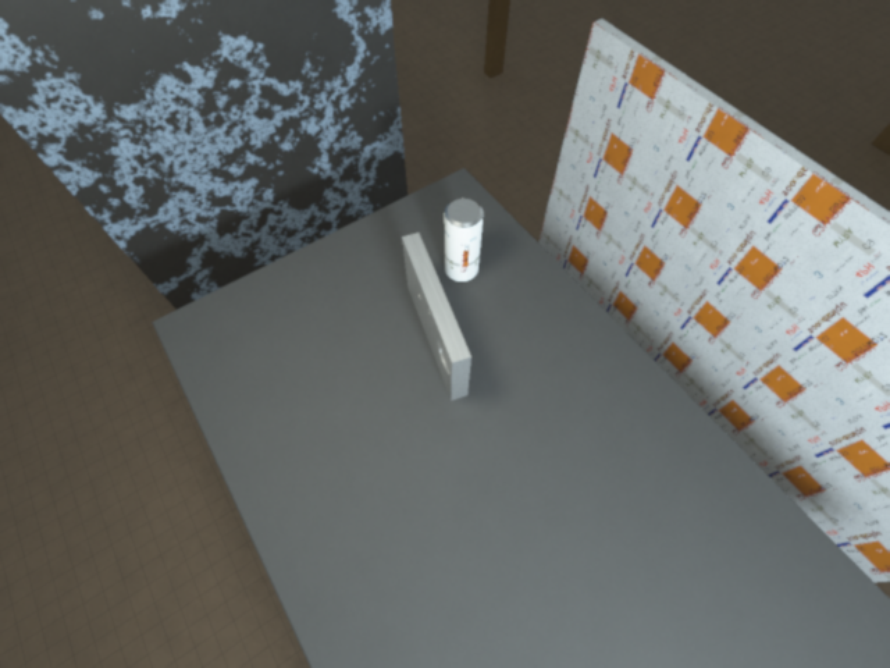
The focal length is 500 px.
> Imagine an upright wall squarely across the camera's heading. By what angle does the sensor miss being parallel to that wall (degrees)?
61°
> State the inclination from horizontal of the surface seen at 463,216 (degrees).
2°
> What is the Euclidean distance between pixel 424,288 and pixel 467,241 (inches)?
4 inches
